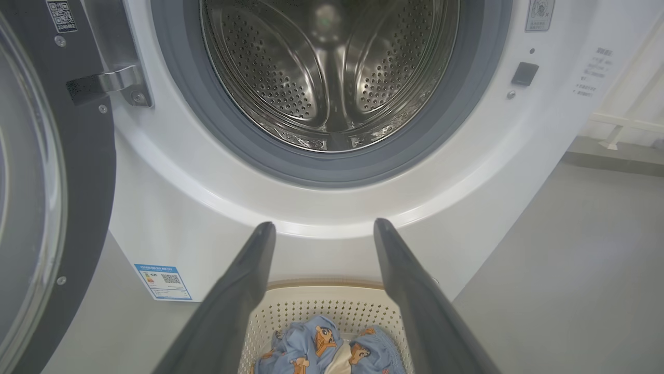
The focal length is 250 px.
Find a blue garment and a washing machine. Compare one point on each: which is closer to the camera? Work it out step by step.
Blue garment: pixel (374, 352), depth: about 40.4 cm
Washing machine: pixel (218, 116), depth: about 27.7 cm
Comparison: 27.7 < 40.4
Closer to the camera: washing machine
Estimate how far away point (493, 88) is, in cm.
27.4
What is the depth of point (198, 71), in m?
0.25
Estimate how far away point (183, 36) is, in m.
0.23
